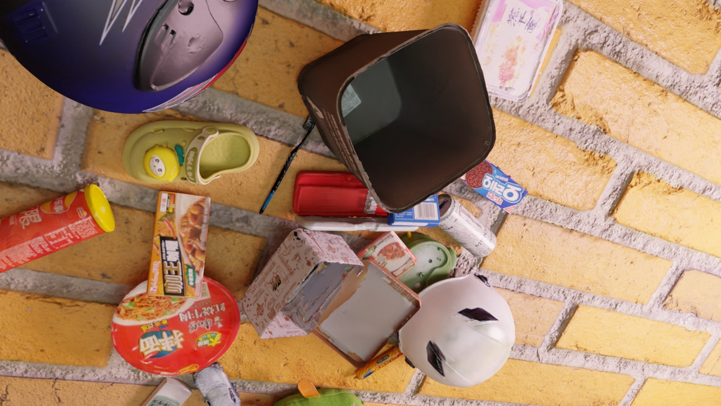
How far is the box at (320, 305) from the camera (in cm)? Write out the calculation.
Edges: (240, 302), (420, 302)
Physical size ~ 30.4 cm
Size in pixels = 420 - 240 = 180 px
Focal length ~ 520 px
Depth = focal length * physical size / size in pixels = 520 * 30.4 / 180 = 87.8 cm
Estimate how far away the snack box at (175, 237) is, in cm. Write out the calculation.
Edges: (185, 193), (173, 296)
Physical size ~ 15.4 cm
Size in pixels = sqrt((185 - 173)**2 + (296 - 193)**2) = 104 px
Depth = focal length * physical size / size in pixels = 520 * 15.4 / 104 = 77.0 cm
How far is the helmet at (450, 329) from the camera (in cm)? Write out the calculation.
Edges: (398, 331), (515, 330)
Physical size ~ 22.2 cm
Size in pixels = sqrt((515 - 398)**2 + (331 - 330)**2) = 117 px
Depth = focal length * physical size / size in pixels = 520 * 22.2 / 117 = 98.7 cm
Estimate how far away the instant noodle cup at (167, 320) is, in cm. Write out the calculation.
Edges: (111, 325), (239, 325)
Physical size ~ 20.8 cm
Size in pixels = 239 - 111 = 128 px
Depth = focal length * physical size / size in pixels = 520 * 20.8 / 128 = 84.5 cm
